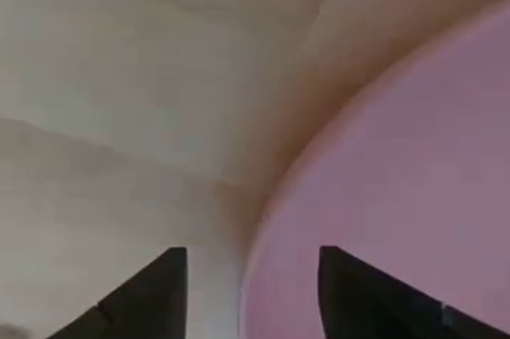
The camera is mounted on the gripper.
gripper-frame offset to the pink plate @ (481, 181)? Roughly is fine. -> 3 in right, 0 in up, 2 in forward
